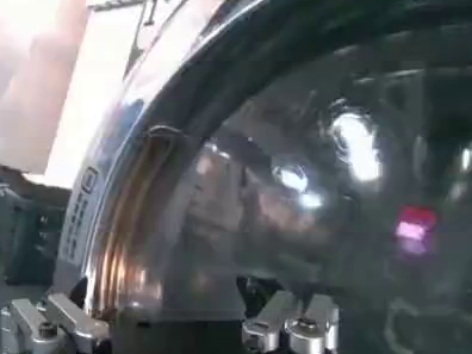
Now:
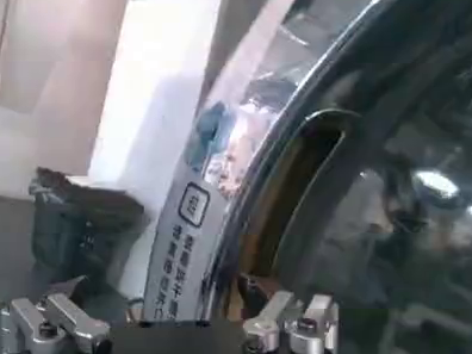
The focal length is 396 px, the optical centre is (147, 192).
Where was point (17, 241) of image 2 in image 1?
out of view
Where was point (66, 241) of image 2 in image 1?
[20, 234]
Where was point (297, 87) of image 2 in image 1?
[145, 106]
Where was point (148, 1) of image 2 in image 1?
[107, 16]
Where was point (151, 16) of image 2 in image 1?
[112, 29]
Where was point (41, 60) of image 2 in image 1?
[4, 63]
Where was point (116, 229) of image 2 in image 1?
hidden
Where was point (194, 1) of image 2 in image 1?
hidden
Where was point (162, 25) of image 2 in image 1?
[121, 39]
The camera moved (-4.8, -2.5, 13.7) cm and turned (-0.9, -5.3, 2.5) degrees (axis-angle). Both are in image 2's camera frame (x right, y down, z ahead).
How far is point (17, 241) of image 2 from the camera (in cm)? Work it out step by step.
Match in image 1: out of view, so can't triangulate
Depth by eye ~ 214.5 cm
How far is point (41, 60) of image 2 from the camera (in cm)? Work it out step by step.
Match in image 1: (4, 63)
Lens distortion: small
Corrected for the turn = (4, 63) rotated by (0.9, 5.3, -2.5) degrees = (38, 65)
Disparity in y = 65 - 60 = 5 px, too small to triangulate
Depth by eye ~ 137.8 cm
